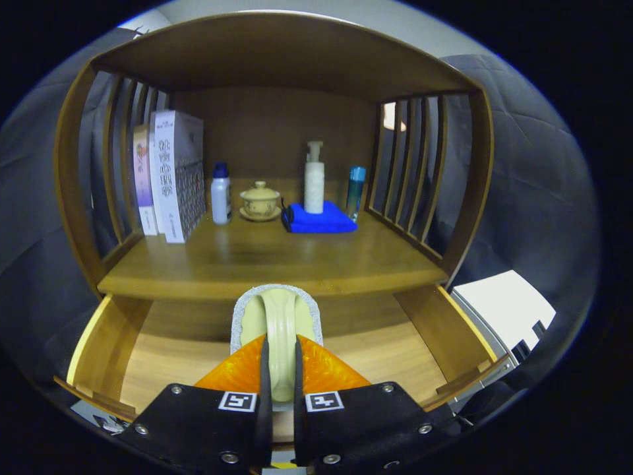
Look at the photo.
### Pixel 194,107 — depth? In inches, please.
13.8 in

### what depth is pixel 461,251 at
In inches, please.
11.0 in

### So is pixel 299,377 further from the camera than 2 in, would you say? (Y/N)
Y

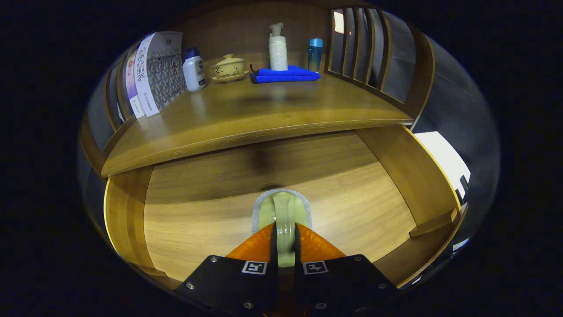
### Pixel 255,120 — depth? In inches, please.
5.3 in

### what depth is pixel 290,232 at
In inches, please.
4.9 in

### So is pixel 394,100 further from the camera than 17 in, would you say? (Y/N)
N

